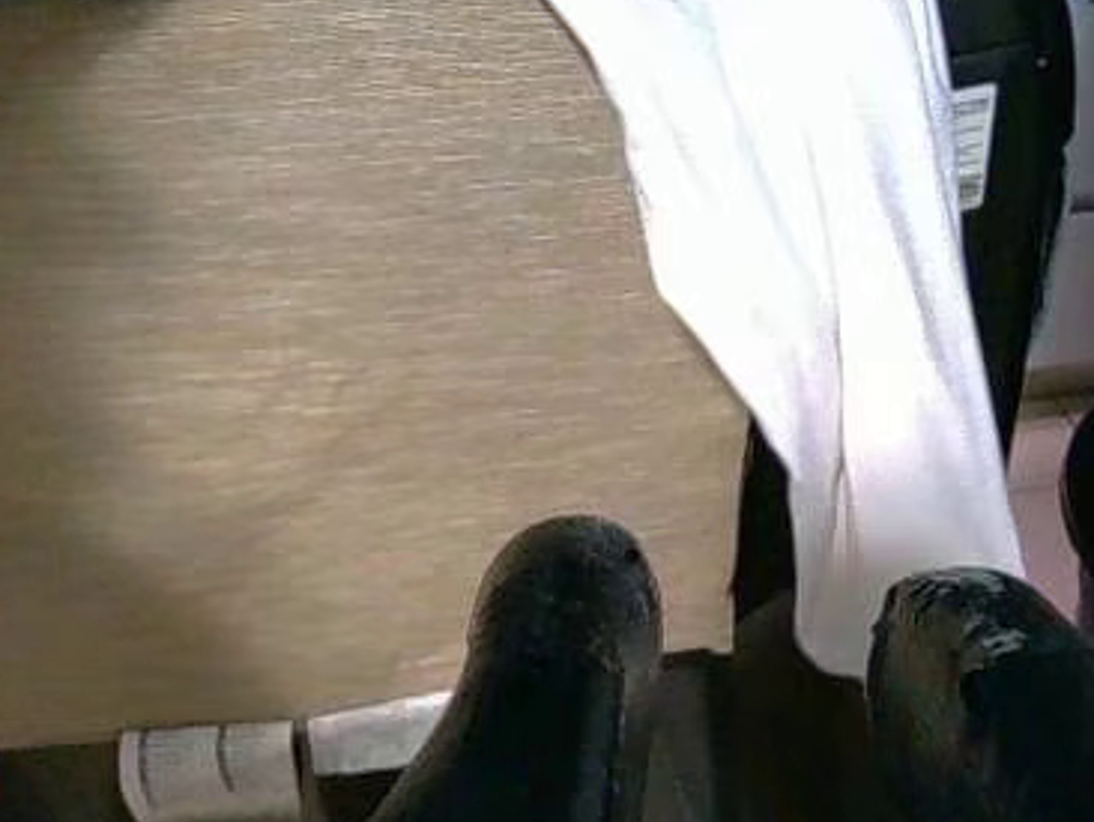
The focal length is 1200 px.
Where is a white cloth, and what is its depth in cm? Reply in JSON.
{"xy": [781, 100], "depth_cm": 39.5}
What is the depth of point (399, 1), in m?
0.371
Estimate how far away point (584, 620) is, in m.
0.081
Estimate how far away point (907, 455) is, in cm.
43.0
